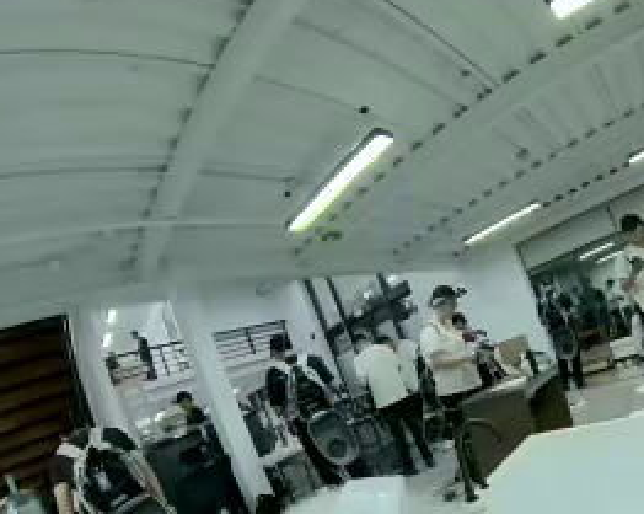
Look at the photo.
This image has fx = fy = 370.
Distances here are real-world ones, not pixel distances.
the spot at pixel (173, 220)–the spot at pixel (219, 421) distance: 5.7 feet.
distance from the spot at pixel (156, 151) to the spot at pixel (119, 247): 3.4 feet.
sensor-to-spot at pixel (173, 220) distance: 9.3 feet.
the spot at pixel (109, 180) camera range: 8.3 feet.
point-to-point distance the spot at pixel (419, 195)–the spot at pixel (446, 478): 10.2 feet.
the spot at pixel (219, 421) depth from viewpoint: 10.2 feet.
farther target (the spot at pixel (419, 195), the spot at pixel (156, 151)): The spot at pixel (419, 195).
